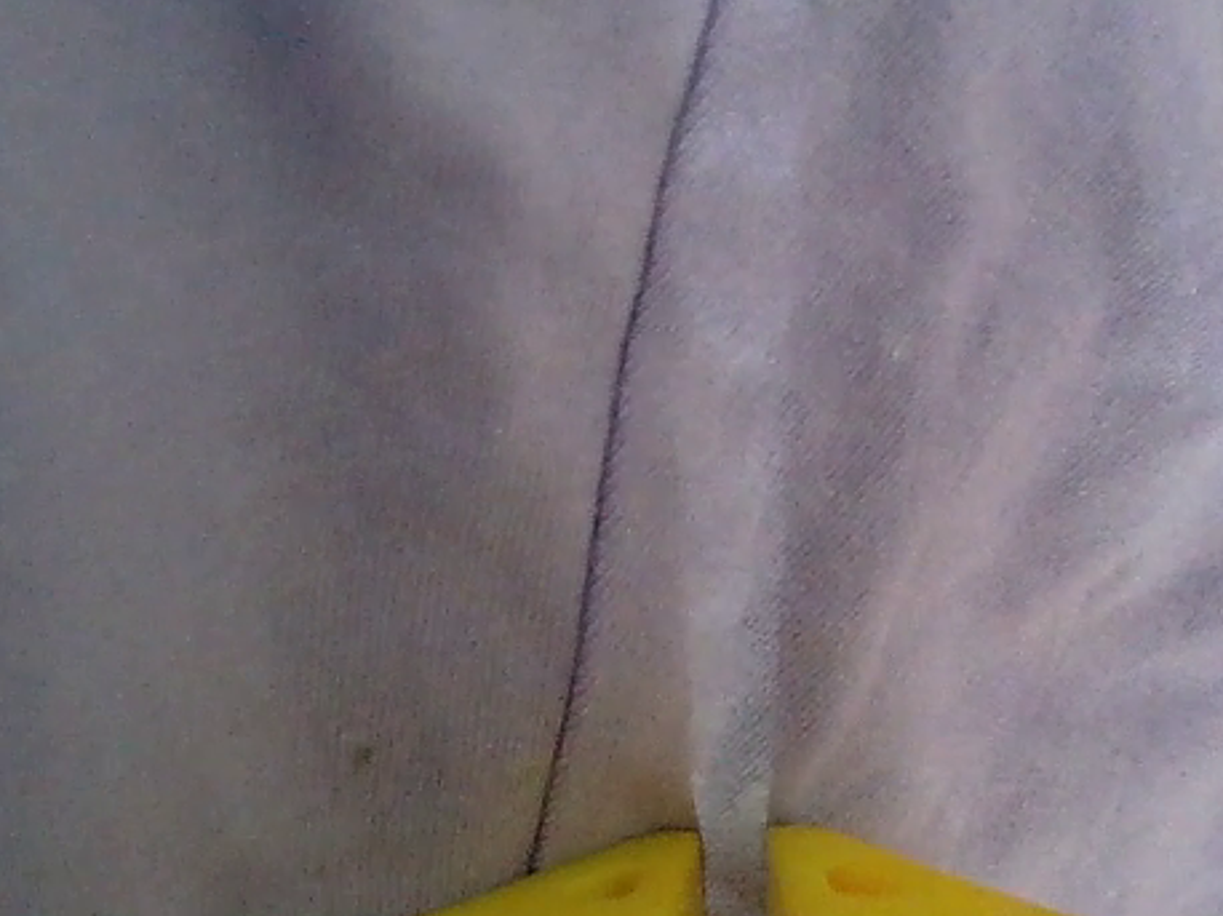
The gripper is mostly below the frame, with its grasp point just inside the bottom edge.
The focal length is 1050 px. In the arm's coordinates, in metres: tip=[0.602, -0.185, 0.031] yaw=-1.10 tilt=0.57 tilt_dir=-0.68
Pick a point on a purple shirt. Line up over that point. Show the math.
Purple shirt: at (1005, 535)
Spot straight below the gripper: (730, 881)
Gap right in the picture ≈ 0.032 m
Gap up in the picture ≈ 0.027 m
Picture right, in the arm's axes = (cos(yaw), sin(yaw)) = (cos(-1.10), sin(-1.10)) = (0.454, -0.891)
Picture up, in the arm's axes = (-sin(yaw), cos(yaw)) = (0.891, 0.454)
Move = gap right × picture right + gap up × picture up = 0.032 × (0.454, -0.891) + 0.027 × (0.891, 0.454) = (0.039, -0.016) m
Target = tip + move = (0.602, -0.185) + (0.039, -0.016) = (0.641, -0.201) m
Length of the move = √(0.039² + (-0.016)²) = 0.042 m
Lined up to begin with (within 0.02 m)? 0.042 ≥ 0.02, so no
